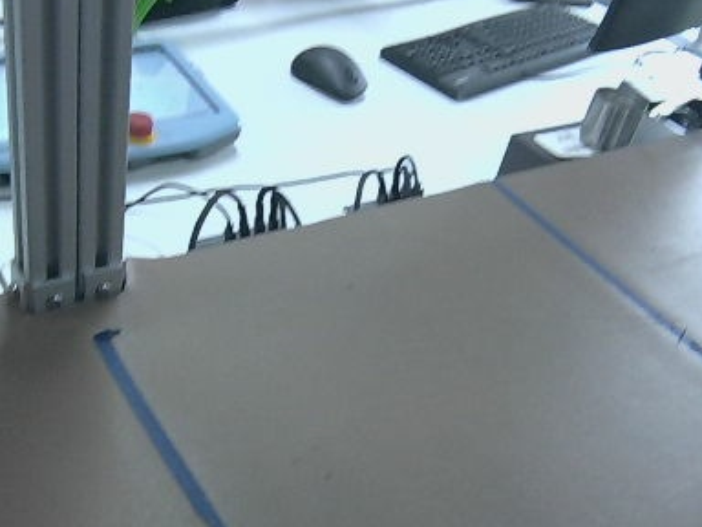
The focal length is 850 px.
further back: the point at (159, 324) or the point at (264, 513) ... The point at (159, 324).
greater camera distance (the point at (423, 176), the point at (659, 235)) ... The point at (423, 176).
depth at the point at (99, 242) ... 523 millimetres.
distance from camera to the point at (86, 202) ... 500 millimetres.
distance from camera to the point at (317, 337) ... 570 millimetres.
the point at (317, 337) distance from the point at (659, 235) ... 368 millimetres.
